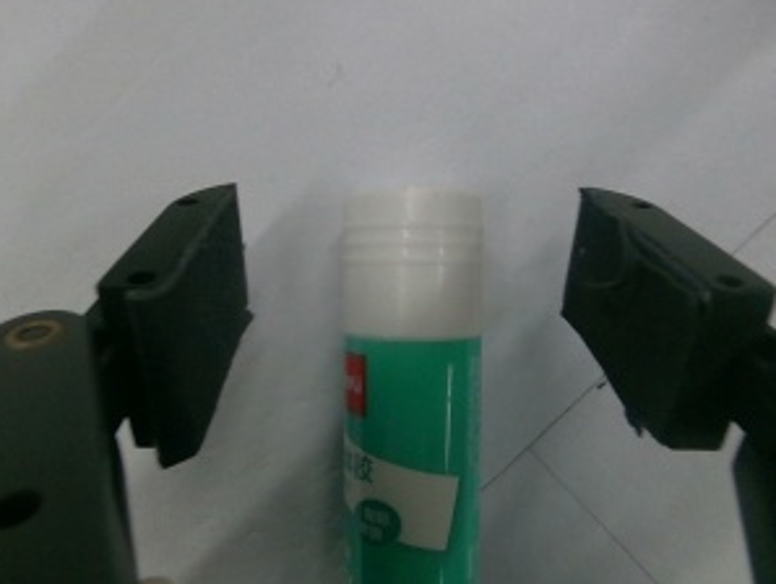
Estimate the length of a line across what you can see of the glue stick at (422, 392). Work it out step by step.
Real span ≈ 2.3 cm
Endpoints: (345, 392), (480, 392)
Apparent span = 480 − 345 = 135 px
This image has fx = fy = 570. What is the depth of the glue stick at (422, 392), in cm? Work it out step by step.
Distance = focal length × real span / apparent span = 570 × 2.3 / 135 = 9.7 cm
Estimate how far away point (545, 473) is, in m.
0.116
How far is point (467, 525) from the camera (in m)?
0.095
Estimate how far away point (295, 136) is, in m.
0.117
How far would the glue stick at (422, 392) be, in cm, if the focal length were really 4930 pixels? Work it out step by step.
Distance = focal length × real span / apparent span = 4930 × 2.3 / 135 = 84.0 cm
